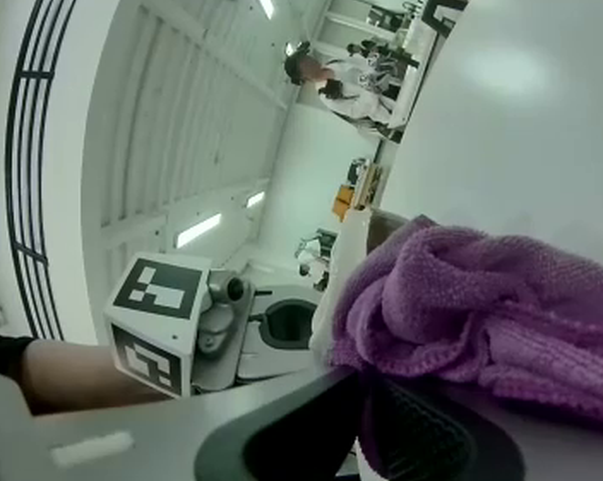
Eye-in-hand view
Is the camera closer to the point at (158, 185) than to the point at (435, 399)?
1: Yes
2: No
2: No
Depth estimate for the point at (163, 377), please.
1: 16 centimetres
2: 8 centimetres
1: 16 centimetres
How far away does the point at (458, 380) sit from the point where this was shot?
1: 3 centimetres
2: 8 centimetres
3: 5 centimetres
2: 8 centimetres
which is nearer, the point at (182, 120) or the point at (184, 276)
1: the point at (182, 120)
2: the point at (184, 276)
2: the point at (184, 276)
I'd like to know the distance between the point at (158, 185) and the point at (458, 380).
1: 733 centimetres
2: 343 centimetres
2: 343 centimetres
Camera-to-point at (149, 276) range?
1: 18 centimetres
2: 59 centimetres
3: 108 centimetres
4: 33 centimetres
1: 18 centimetres
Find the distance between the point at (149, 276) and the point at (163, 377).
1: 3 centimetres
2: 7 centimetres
2: 7 centimetres
